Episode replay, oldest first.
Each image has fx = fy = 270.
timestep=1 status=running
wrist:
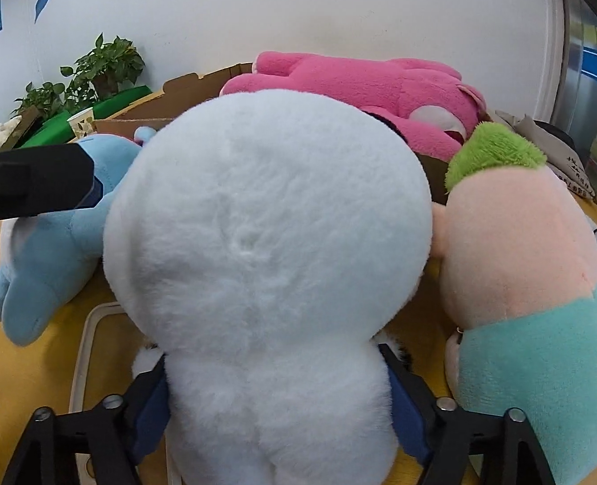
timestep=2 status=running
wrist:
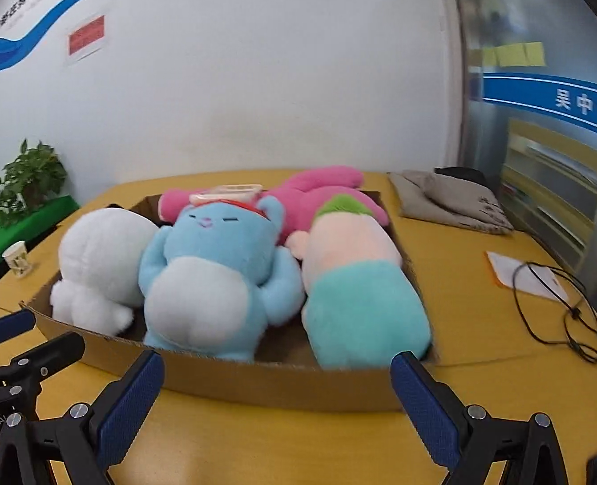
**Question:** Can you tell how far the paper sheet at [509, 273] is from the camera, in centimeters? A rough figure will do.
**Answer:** around 38 cm

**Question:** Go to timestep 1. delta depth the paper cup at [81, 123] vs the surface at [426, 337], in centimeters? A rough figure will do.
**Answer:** around 28 cm

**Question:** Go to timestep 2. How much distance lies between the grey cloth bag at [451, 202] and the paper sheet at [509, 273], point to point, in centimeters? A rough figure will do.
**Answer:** around 23 cm

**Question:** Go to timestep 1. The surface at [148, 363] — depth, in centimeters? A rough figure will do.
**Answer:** around 8 cm

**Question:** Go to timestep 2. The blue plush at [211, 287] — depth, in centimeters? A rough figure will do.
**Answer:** around 22 cm

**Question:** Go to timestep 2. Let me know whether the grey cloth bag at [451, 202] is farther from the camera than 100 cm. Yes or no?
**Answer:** no

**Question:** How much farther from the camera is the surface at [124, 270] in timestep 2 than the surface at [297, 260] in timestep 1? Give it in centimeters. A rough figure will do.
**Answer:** 18 cm

